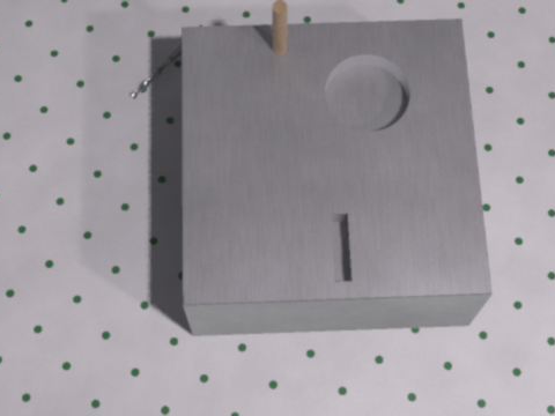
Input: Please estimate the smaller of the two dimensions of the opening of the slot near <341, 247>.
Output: 0.7 centimetres
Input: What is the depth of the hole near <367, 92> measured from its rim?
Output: 0.9 centimetres
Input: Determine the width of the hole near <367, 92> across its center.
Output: 3.6 centimetres
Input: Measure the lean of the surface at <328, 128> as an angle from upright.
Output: 90 degrees
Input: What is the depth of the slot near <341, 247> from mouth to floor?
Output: 1.0 centimetres
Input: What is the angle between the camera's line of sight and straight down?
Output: 20 degrees
